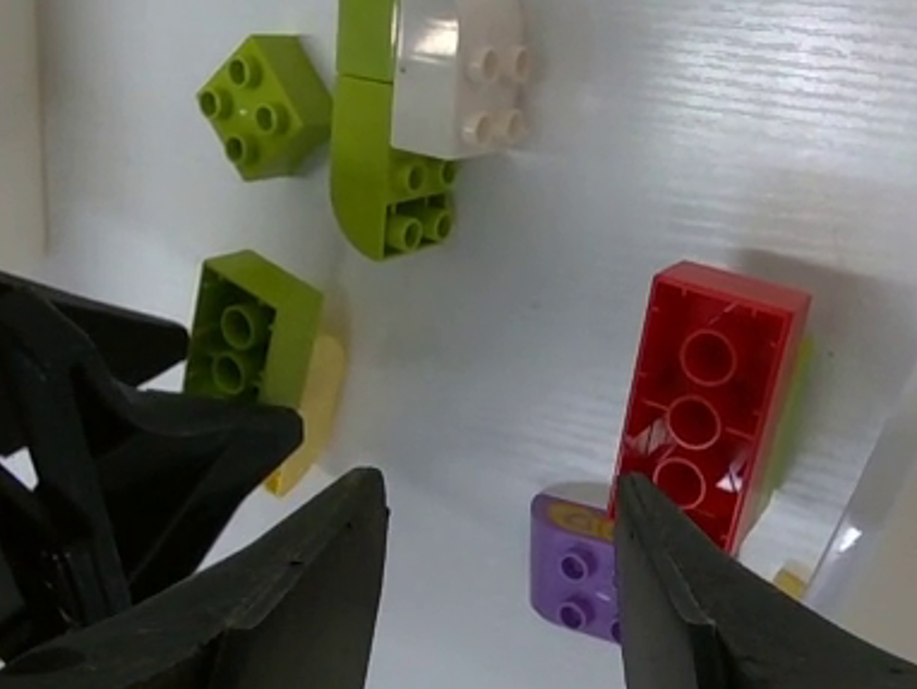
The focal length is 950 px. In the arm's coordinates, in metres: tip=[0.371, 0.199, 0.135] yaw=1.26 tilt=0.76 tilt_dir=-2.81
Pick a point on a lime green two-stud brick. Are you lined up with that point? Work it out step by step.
Lime green two-stud brick: at (258, 313)
Where the gripper would land if it went straight down: (679, 374)
Error right in the picture ≈ -0.130 m
Error up in the picture ≈ 0.000 m
Picture right, in the arm's axes = (cos(yaw), sin(yaw)) = (cos(1.26), sin(1.26)) = (0.306, 0.952)
Picture up, in the arm's axes = (-sin(yaw), cos(yaw)) = (-0.952, 0.306)
Move = error right * picture right + error up * picture up = -0.130 * (0.306, 0.952) + 0.000 * (-0.952, 0.306) = (-0.040, -0.124) m
New position = tip + move = (0.371, 0.199) + (-0.040, -0.124) = (0.331, 0.075) m
Length of the move = sqrt((-0.040)^2 + (-0.124)^2) = 0.130 m
Lined up (within 0.02 m)? 0.130 >= 0.02, so no
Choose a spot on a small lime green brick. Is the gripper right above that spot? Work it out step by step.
Small lime green brick: at (262, 102)
Where the gripper would land if it went straight down: (679, 374)
Error right in the picture ≈ -0.140 m
Error up in the picture ≈ 0.059 m
Picture right, in the arm's axes = (cos(yaw), sin(yaw)) = (cos(1.26), sin(1.26)) = (0.306, 0.952)
Picture up, in the arm's axes = (-sin(yaw), cos(yaw)) = (-0.952, 0.306)
Move = error right * picture right + error up * picture up = -0.140 * (0.306, 0.952) + 0.059 * (-0.952, 0.306) = (-0.099, -0.115) m
New position = tip + move = (0.371, 0.199) + (-0.099, -0.115) = (0.272, 0.084) m
Length of the move = sqrt((-0.099)^2 + (-0.115)^2) = 0.152 m
Lined up (within 0.02 m)? 0.152 >= 0.02, so no
